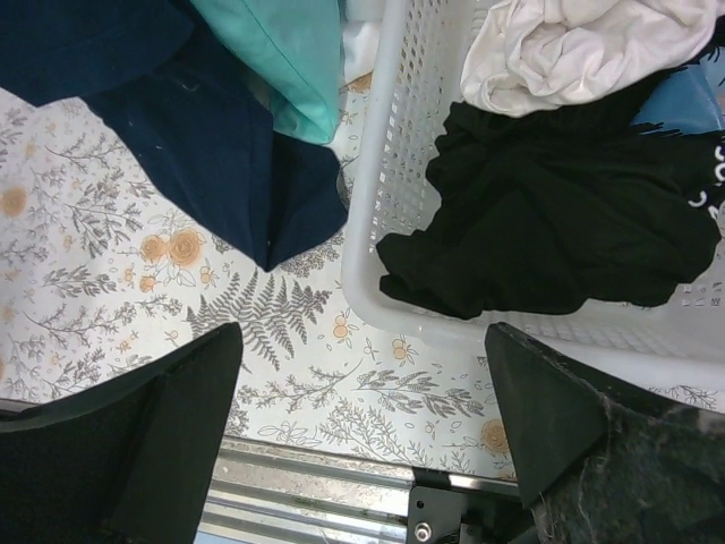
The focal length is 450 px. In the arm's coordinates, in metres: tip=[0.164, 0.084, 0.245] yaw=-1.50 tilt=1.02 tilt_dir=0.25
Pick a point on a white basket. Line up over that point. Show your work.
White basket: at (632, 342)
Spot straight below the gripper: (426, 333)
Gap right in the picture ≈ 0.124 m
Gap up in the picture ≈ -0.006 m
Picture right, in the arm's axes = (cos(yaw), sin(yaw)) = (cos(-1.50), sin(-1.50)) = (0.071, -0.997)
Picture up, in the arm's axes = (-sin(yaw), cos(yaw)) = (0.997, 0.071)
Move = gap right × picture right + gap up × picture up = 0.124 × (0.071, -0.997) + (-0.006) × (0.997, 0.071) = (0.003, -0.124) m
Goal = tip + move = (0.164, 0.084) + (0.003, -0.124) = (0.167, -0.040) m
Length of the move = √(0.003² + (-0.124)²) = 0.124 m
Lined up before moving (within 0.02 m)? 0.124 ≥ 0.02, so no
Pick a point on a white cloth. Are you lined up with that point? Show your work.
White cloth: at (542, 53)
Spot straight below the gripper: (426, 333)
Gap right in the picture ≈ 0.078 m
Gap up in the picture ≈ 0.184 m
Picture right, in the arm's axes = (cos(yaw), sin(yaw)) = (cos(-1.50), sin(-1.50)) = (0.071, -0.997)
Picture up, in the arm's axes = (-sin(yaw), cos(yaw)) = (0.997, 0.071)
Move = gap right × picture right + gap up × picture up = 0.078 × (0.071, -0.997) + 0.184 × (0.997, 0.071) = (0.189, -0.065) m
Goal = tip + move = (0.164, 0.084) + (0.189, -0.065) = (0.353, 0.019) m
Length of the move = √(0.189² + (-0.065)²) = 0.200 m
Lined up (within 0.02 m)? 0.200 ≥ 0.02, so no
